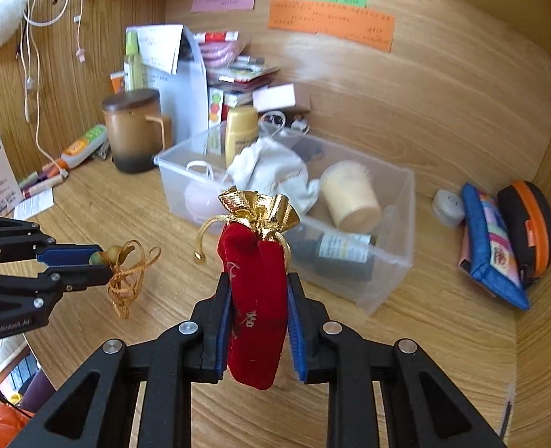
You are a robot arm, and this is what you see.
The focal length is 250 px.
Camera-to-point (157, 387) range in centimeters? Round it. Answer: Roughly 5 centimeters from the viewpoint.
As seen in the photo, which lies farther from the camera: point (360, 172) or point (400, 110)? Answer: Looks like point (400, 110).
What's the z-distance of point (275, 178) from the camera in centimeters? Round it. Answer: Close to 26 centimeters.
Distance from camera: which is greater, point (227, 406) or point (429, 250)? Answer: The more distant is point (429, 250).
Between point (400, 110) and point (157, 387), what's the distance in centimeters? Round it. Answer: Straight line: 42 centimeters.
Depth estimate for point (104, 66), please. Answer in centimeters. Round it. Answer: The camera is 32 centimeters from point (104, 66).
